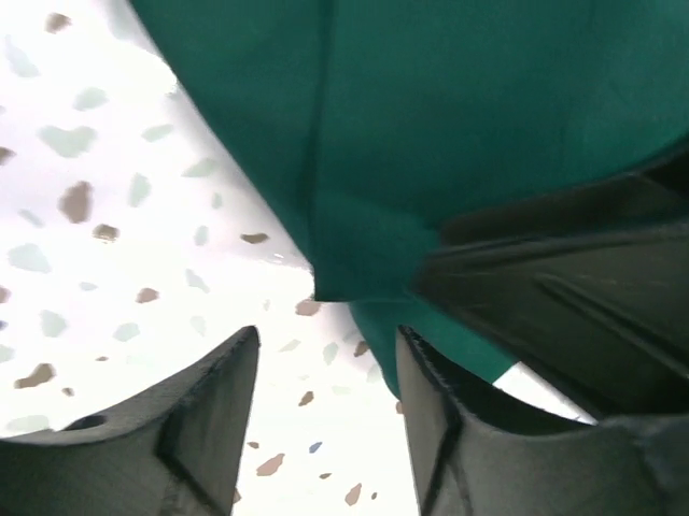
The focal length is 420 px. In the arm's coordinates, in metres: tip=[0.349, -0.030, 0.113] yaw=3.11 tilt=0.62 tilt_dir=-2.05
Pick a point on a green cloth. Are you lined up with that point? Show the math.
Green cloth: at (381, 118)
Where the gripper would land if it went straight down: (283, 255)
Gap right in the image ~ 0.052 m
Gap up in the image ~ 0.076 m
Image right, in the arm's axes = (cos(yaw), sin(yaw)) = (cos(3.11), sin(3.11)) = (-1.000, 0.032)
Image up, in the arm's axes = (-sin(yaw), cos(yaw)) = (-0.032, -1.000)
Move = gap right * image right + gap up * image up = 0.052 * (-1.000, 0.032) + 0.076 * (-0.032, -1.000) = (-0.054, -0.074) m
New position = tip + move = (0.349, -0.030) + (-0.054, -0.074) = (0.295, -0.104) m
Distance to move = sqrt((-0.054)**2 + (-0.074)**2) = 0.092 m
Lined up (within 0.02 m)? 0.092 >= 0.02, so no
